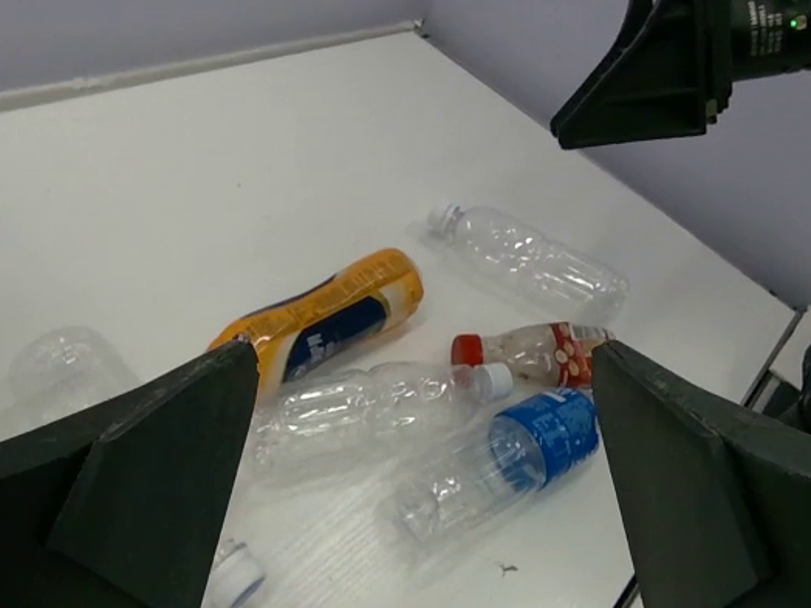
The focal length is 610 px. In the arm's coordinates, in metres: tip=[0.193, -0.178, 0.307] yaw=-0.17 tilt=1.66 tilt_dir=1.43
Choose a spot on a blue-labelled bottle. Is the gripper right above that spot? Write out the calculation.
Blue-labelled bottle: pixel (513, 460)
Going straight down, the gripper lands: below the image
Error right in the image ≈ 0.142 m
Error up in the image ≈ 0.135 m
Image right, in the arm's axes = (cos(yaw), sin(yaw)) = (cos(-0.17), sin(-0.17)) = (0.986, -0.169)
Image up, in the arm's axes = (-sin(yaw), cos(yaw)) = (0.169, 0.986)
Move = error right * image right + error up * image up = 0.142 * (0.986, -0.169) + 0.135 * (0.169, 0.986) = (0.163, 0.109) m
New position = tip + move = (0.193, -0.178) + (0.163, 0.109) = (0.356, -0.069) m
Length of the move = sqrt(0.163^2 + 0.109^2) = 0.196 m
Lined up (within 0.02 m)? 0.196 >= 0.02, so no
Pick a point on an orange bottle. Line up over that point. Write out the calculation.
Orange bottle: pixel (324, 317)
Going straight down, the gripper lands: below the image
Error right in the image ≈ -0.019 m
Error up in the image ≈ 0.208 m
Image right, in the arm's axes = (cos(yaw), sin(yaw)) = (cos(-0.17), sin(-0.17)) = (0.986, -0.169)
Image up, in the arm's axes = (-sin(yaw), cos(yaw)) = (0.169, 0.986)
Move = error right * image right + error up * image up = -0.019 * (0.986, -0.169) + 0.208 * (0.169, 0.986) = (0.016, 0.208) m
New position = tip + move = (0.193, -0.178) + (0.016, 0.208) = (0.209, 0.030) m
Length of the move = sqrt(0.016^2 + 0.208^2) = 0.209 m
Lined up before moving (within 0.02 m)? 0.209 >= 0.02, so no
